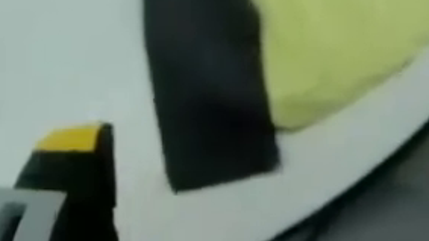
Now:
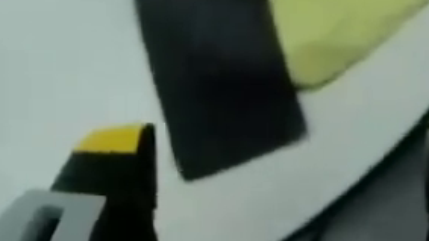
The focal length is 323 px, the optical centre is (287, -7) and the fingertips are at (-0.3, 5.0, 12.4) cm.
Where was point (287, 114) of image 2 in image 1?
[265, 149]
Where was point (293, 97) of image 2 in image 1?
[272, 136]
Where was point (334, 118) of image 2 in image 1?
[305, 157]
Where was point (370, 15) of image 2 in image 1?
[345, 79]
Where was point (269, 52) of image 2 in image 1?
[256, 95]
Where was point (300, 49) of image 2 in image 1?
[283, 97]
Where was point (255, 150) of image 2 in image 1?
[236, 174]
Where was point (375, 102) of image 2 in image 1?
[339, 149]
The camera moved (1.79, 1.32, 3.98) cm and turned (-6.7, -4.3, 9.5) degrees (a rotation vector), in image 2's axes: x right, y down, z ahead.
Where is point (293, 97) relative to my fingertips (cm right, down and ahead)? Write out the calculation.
In image 1: (272, 136)
Lens distortion: noticeable, but triangulation still works here
Without the rotation = (272, 136) rotated by (6.7, 4.3, -9.5) degrees = (316, 92)
Shift in x = 316 − 293 = 23 px
Pixels from centre = 316 − 287 = 29 px
Depth = (focal length × move right − pixels from centre × move ahead) / shift = (323 × 1.79 − 29 × 3.98) / 23 = (578.17 − 115.42) / 23 = 462.75 / 23 = 20.1 cm
Right of the camera ≈ 0.4 cm
Down from the camera ≈ 6.8 cm
From the fingertips = (right, down, depth) − fingertips = (0.4, 6.8, 20.1) − (-0.3, 5.0, 12.4) = (0.7, 1.8, 7.7) cm
Would the fingertips close on that exact spot? no
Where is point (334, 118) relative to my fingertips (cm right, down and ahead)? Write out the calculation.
In image 1: (305, 157)
Lens distortion: noticeable, but triangulation still works here
Without the rotation = (305, 157) rotated by (6.7, 4.3, -9.5) degrees = (351, 107)
Shift in x = 351 − 334 = 17 px
Pixels from centre = 351 − 287 = 64 px
Depth = (focal length × move right − pixels from centre × move ahead) / shift = (323 × 1.79 − 64 × 3.98) / 17 = (578.17 − 254.72) / 17 = 323.45 / 17 = 19.0 cm
Right of the camera ≈ 2.9 cm
Down from the camera ≈ 7.9 cm
From the fingertips = (right, down, depth) − fingertips = (2.9, 7.9, 19.0) − (-0.3, 5.0, 12.4) = (3.2, 2.9, 6.6) cm
Would the fingertips close on that exact spot? no
